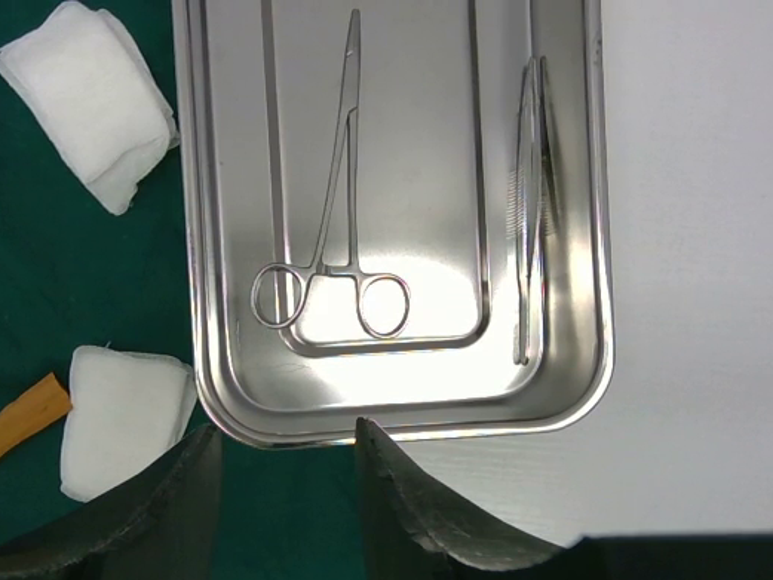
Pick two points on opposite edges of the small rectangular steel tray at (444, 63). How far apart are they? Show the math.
Physical span ≈ 15.3 cm
Edge pixels: (189, 224), (605, 207)
Span in pixels = sqrt((605 - 189)^2 + (224 - 207)^2) = 416 px
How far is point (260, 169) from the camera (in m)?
0.256
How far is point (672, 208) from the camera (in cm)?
25.9
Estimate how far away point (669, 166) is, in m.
0.258
